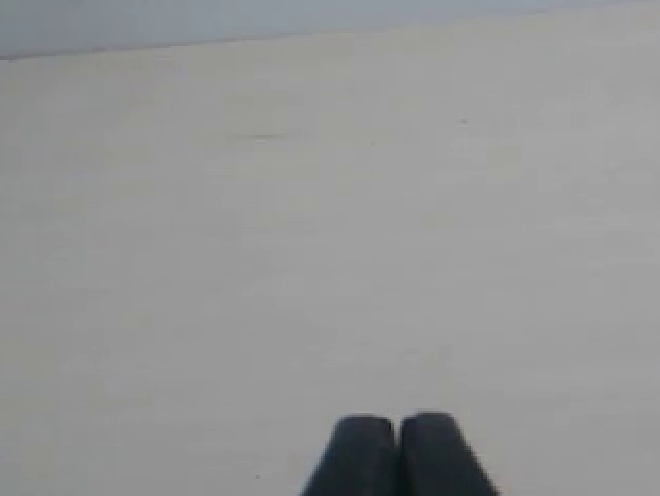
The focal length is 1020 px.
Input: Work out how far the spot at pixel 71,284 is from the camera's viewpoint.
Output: The spot at pixel 71,284 lies at roughly 0.47 meters from the camera.
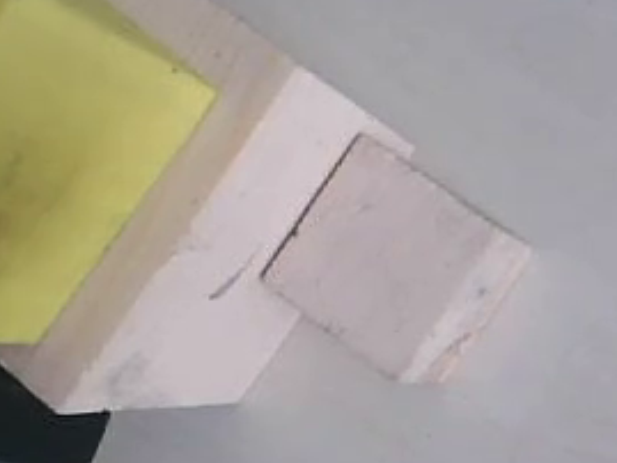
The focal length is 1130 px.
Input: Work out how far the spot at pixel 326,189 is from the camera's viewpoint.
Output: The spot at pixel 326,189 lies at roughly 0.24 meters from the camera.
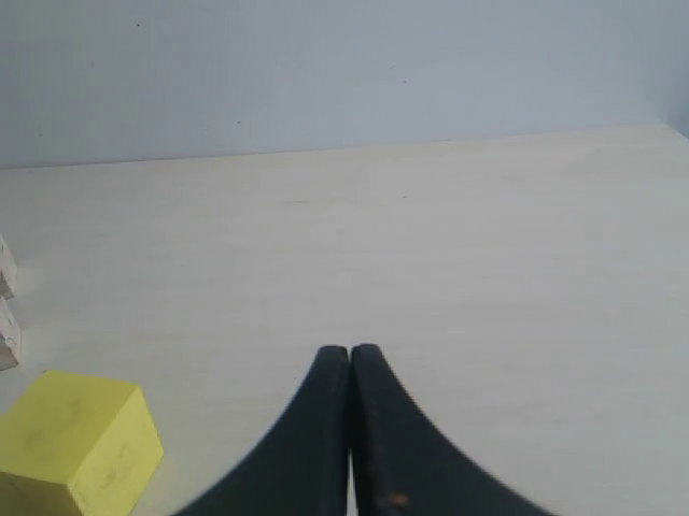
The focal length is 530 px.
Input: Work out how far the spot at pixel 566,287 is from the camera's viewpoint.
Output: The spot at pixel 566,287 lies at roughly 0.43 meters from the camera.
